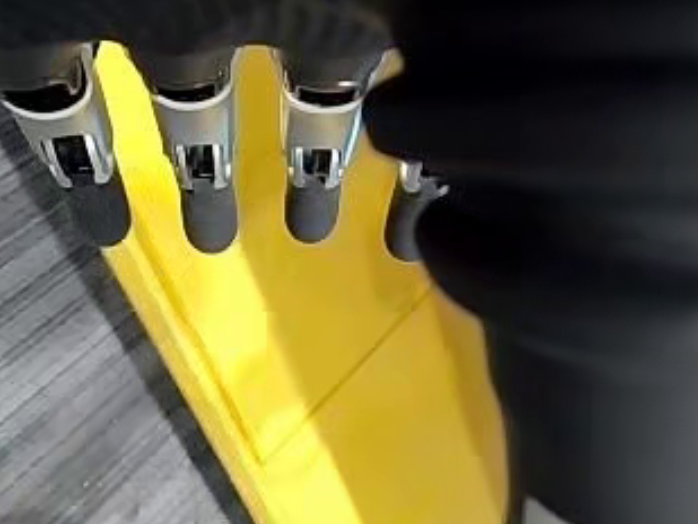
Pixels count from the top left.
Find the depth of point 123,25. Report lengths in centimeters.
9.0 cm.
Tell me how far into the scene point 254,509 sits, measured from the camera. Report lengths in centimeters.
65.8 cm.
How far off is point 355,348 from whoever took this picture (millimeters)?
712 mm.
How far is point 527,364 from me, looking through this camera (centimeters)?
6.1 cm.
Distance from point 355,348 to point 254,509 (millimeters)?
190 mm.
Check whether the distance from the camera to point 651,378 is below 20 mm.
No.
